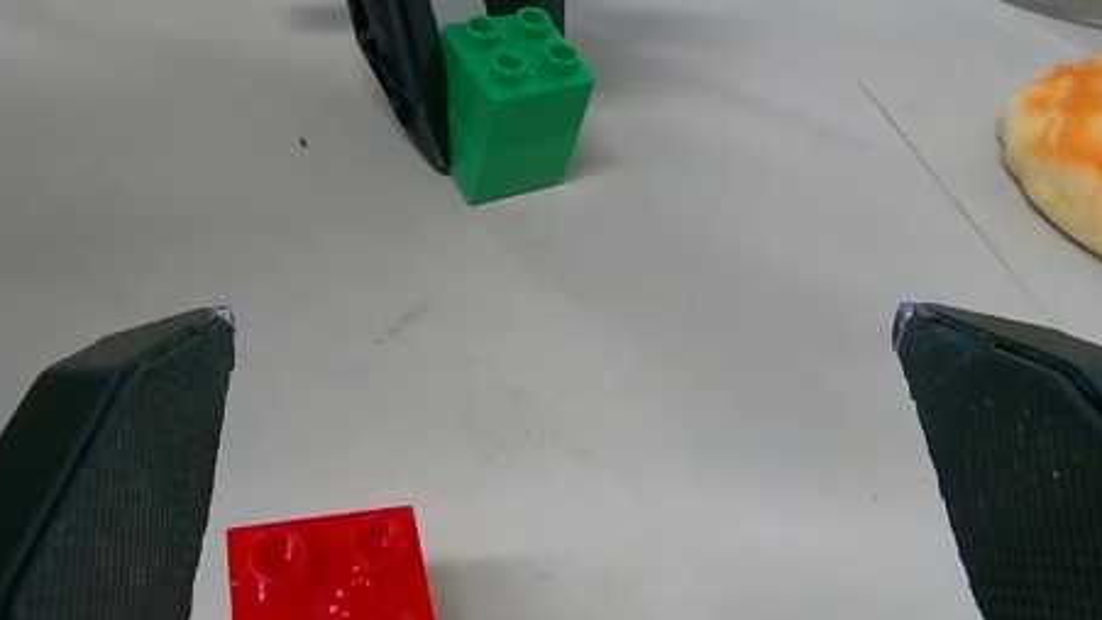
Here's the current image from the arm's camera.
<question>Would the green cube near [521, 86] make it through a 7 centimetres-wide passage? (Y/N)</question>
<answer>Y.</answer>
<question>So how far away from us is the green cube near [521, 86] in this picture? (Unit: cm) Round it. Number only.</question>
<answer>24</answer>
